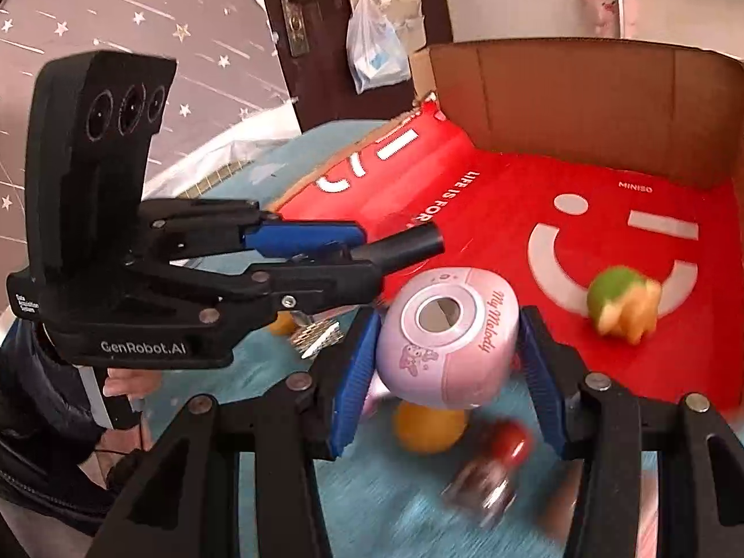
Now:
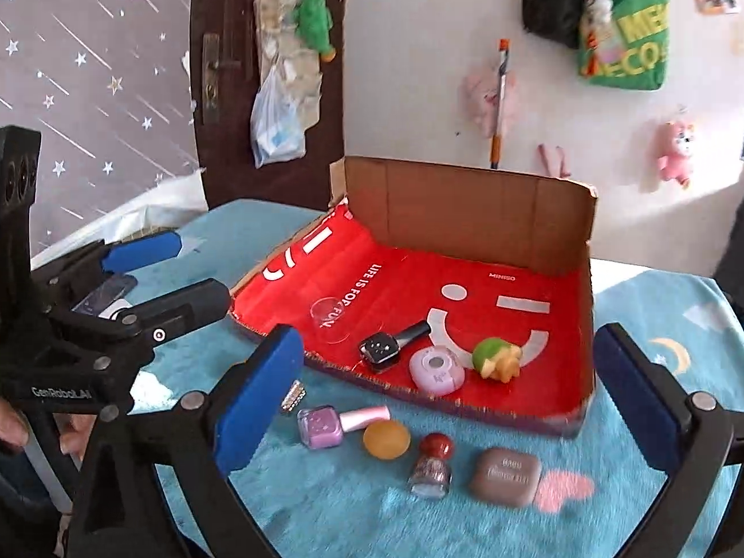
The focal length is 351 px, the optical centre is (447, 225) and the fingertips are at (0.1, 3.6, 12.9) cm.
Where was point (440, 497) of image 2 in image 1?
[487, 522]
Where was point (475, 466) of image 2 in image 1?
[557, 485]
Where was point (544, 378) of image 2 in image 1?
[692, 337]
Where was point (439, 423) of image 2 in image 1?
[523, 405]
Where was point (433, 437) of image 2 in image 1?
[503, 429]
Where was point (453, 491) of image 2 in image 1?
[511, 517]
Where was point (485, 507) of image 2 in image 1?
[555, 550]
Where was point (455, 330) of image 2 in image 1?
[567, 255]
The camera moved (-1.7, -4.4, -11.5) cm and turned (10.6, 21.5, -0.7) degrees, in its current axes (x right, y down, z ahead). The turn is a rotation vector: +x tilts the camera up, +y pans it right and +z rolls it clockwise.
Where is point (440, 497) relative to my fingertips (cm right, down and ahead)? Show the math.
Same point in image 1: (487, 522)
Lens distortion: large, but it mostly cancels out here
Without the rotation = (487, 522) rotated by (-10.6, -21.5, 0.7) degrees = (342, 669)
Parallax in y = 669 − 497 = 172 px
Pixels from centre = 669 − 225 = 444 px
Depth = (focal length × move down − pixels from centre × move ahead) ÷ parallax = (351 × (-4.4) − 444 × (-11.5)) ÷ 172 = (-1544.4 − (-5106)) ÷ 172 = 3561.6 ÷ 172 = 20.7 cm
Right of the camera ≈ -0.5 cm
Down from the camera ≈ 20.5 cm
From the fingertips = (right, down, depth) − fingertips = (-0.5, 20.5, 20.7) − (0.1, 3.6, 12.9) = (-0.6, 16.9, 7.8) cm
Would closing now pinch that exact spot? no
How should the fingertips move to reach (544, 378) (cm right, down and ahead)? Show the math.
Same point in image 1: (692, 337)
Lens distortion: too large to triangulate
Depth ≈ 31.6 cm
Right of the camera ≈ 9.6 cm
Down from the camera ≈ 15.1 cm
From the fingertips = (right, down, depth) − fingertips = (9.6, 15.1, 31.6) − (0.1, 3.6, 12.9) = (9.5, 11.5, 18.7) cm
Would closing now pinch that exact spot? no
